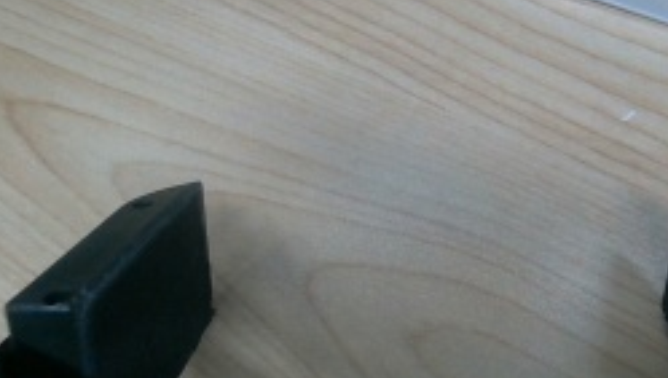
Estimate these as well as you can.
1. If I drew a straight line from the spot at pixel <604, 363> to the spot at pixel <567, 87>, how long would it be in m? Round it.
Approximately 0.06 m.
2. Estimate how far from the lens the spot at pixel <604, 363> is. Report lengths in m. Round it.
It's 0.09 m away.
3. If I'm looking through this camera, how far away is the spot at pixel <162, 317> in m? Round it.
0.08 m.
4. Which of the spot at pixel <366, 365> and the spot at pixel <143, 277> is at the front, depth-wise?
The spot at pixel <143, 277> is closest.
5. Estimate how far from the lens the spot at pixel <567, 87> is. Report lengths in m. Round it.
That's 0.12 m.
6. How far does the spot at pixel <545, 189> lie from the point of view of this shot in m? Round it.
It's about 0.11 m away.
